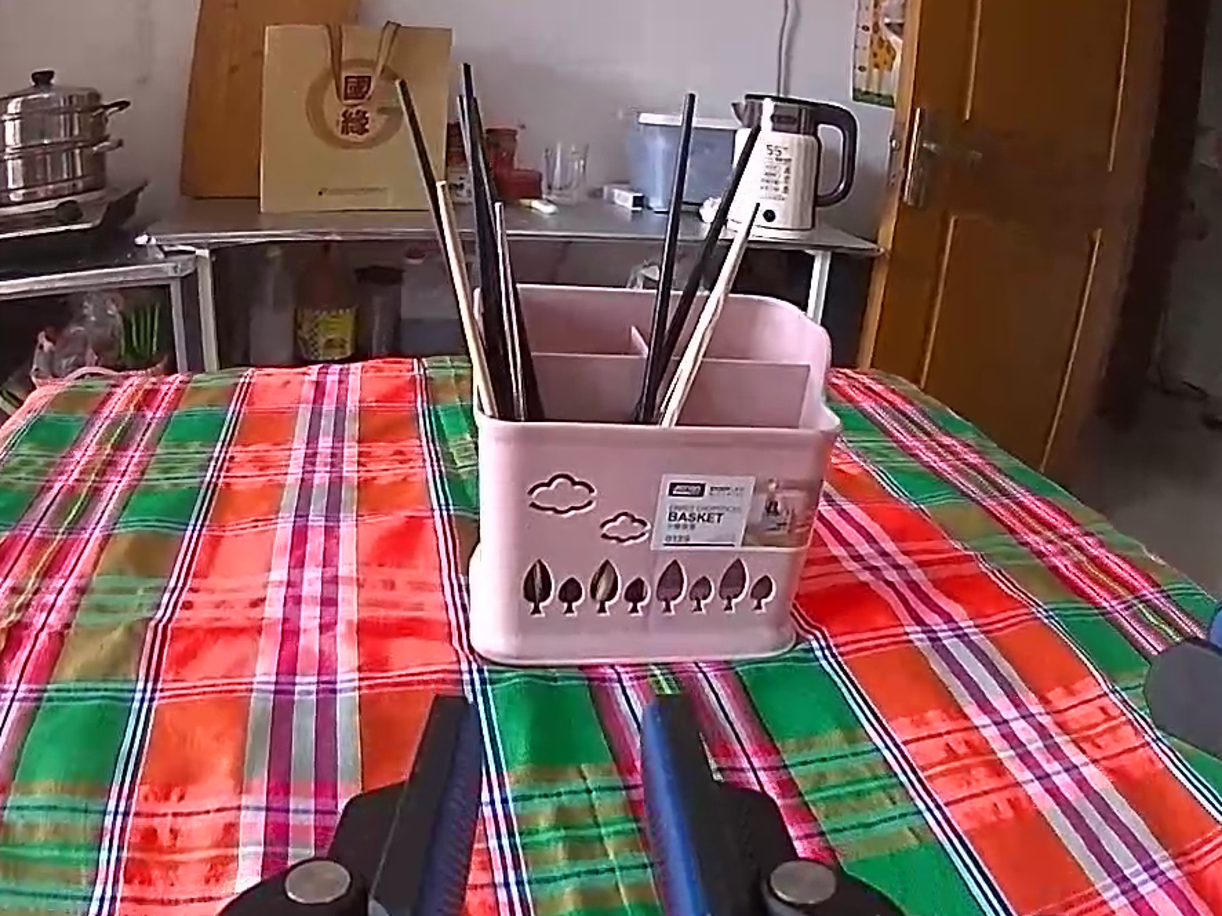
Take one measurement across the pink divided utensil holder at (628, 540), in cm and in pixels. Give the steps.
Actual size ≈ 13.8 cm
Edge pixels: (480, 473), (821, 488)
Apparent size = √((821 − 480)² + (488 − 473)²) = 341 px
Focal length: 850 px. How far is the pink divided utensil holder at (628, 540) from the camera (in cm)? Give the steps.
Depth = focal length × actual size ÷ apparent size = 850 × 13.8 ÷ 341 = 34.4 cm
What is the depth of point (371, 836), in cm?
9.1
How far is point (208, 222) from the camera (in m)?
1.181
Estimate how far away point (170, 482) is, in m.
0.473
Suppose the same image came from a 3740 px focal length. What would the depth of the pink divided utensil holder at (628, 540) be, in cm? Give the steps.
Depth = focal length × actual size ÷ apparent size = 3740 × 13.8 ÷ 341 = 151.4 cm
